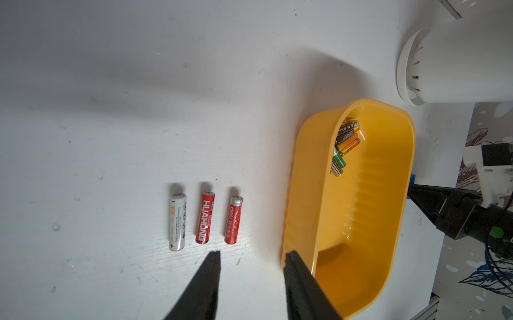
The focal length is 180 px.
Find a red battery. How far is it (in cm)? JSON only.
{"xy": [236, 201], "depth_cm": 18.8}
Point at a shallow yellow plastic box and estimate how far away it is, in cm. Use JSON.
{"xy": [344, 211], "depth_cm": 28.6}
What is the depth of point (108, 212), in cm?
14.8
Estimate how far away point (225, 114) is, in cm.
18.2
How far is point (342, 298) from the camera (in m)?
0.242
